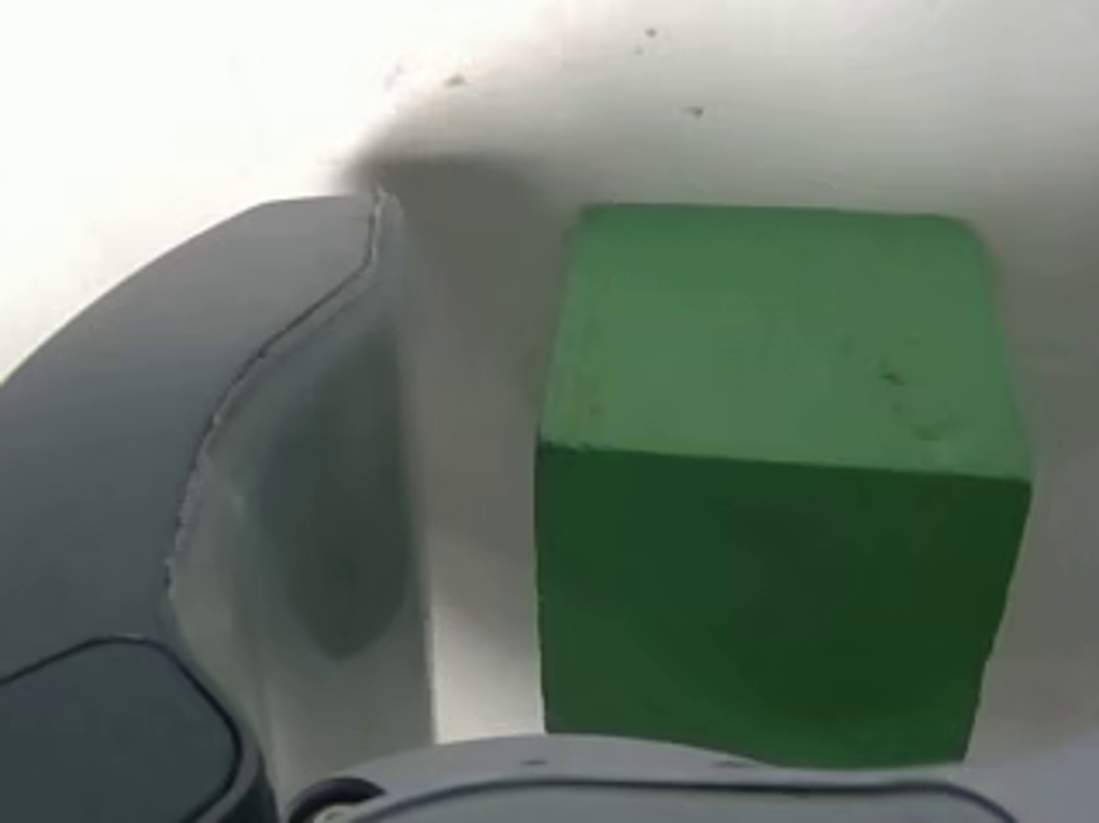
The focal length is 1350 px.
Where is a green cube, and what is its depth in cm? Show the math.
Pixel: (783, 466)
Edges: (540, 471), (1028, 501)
Size in pixels = sqrt((1028 - 540)**2 + (501 - 471)**2) = 489 px
Real size ~ 3.9 cm
Distance from the camera = focal length * real size / size in pixels = 1350 * 3.9 / 489 = 10.8 cm
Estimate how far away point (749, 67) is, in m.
0.132
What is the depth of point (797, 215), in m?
0.138
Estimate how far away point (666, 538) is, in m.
0.114
